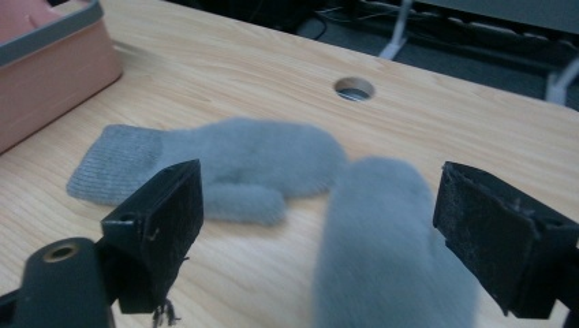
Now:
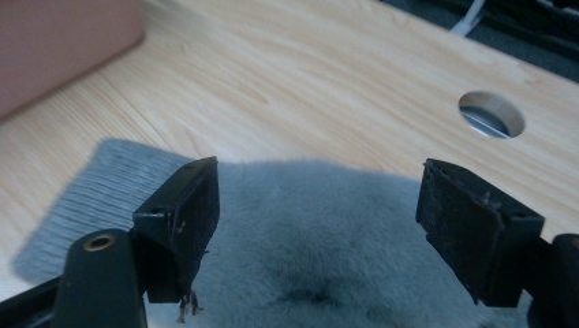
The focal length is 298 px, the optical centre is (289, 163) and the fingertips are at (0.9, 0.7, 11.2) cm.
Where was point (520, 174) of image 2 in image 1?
[370, 118]
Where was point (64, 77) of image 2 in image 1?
[72, 103]
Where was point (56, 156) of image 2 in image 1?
[74, 147]
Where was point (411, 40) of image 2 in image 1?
[306, 53]
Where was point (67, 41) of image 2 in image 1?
[74, 79]
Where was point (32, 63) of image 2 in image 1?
[53, 94]
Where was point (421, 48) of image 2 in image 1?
[312, 57]
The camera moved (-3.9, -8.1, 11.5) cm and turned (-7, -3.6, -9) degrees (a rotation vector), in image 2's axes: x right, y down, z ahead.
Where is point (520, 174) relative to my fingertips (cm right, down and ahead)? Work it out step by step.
Same point in image 1: (370, 118)
Lens distortion: small
With the camera's turn undone = (370, 118) rotated by (7, 3.6, 9) degrees = (402, 94)
Disparity in x = 402 − 520 = -118 px
Pixels from centre = 402 − 289 = 113 px
Depth = (focal length × move right − pixels from centre × move ahead) ÷ disparity = (298 × (-3.9) − 113 × 11.5) ÷ (-118) = (-1162.2 − 1299.5) ÷ (-118) = -2461.7 ÷ (-118) = 20.9 cm
Right of the camera ≈ 16.5 cm
Down from the camera ≈ 0.7 cm
Offset = (right, down, depth) − fingertips = (16.5, 0.7, 20.9) − (0.9, 0.7, 11.2) = (15.6, 0.0, 9.7) cm
If I closed now, would that point be between the fingertips? no
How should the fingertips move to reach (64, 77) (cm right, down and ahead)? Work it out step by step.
Same point in image 1: (72, 103)
Lens distortion: small
With the camera's turn undone = (72, 103) rotated by (7, 3.6, 9) degrees = (106, 35)
Disparity in x = 106 − 64 = 42 px
Pixels from centre = 106 − 289 = -183 px
Depth = (focal length × move right − pixels from centre × move ahead) ÷ disparity = (298 × (-3.9) − (-183) × 11.5) ÷ 42 = (-1162.2 − (-2104.5)) ÷ 42 = 942.3 ÷ 42 = 22.4 cm
Right of the camera ≈ -17.1 cm
Down from the camera ≈ -6.6 cm
Offset = (right, down, depth) − fingertips = (-17.1, -6.6, 22.4) − (0.9, 0.7, 11.2) = (-18.0, -7.3, 11.2) cm
If I closed now, would that point be between the fingertips? no
